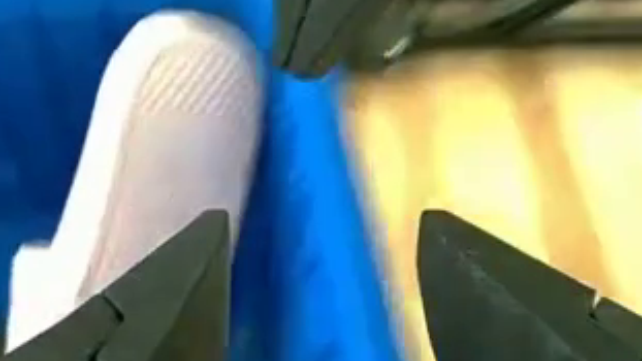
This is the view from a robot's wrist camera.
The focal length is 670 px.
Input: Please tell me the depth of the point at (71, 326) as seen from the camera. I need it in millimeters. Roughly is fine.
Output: 66 mm
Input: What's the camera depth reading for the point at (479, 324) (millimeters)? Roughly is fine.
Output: 85 mm
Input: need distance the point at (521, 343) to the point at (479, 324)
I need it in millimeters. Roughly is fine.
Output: 10 mm
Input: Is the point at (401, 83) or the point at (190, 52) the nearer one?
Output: the point at (190, 52)
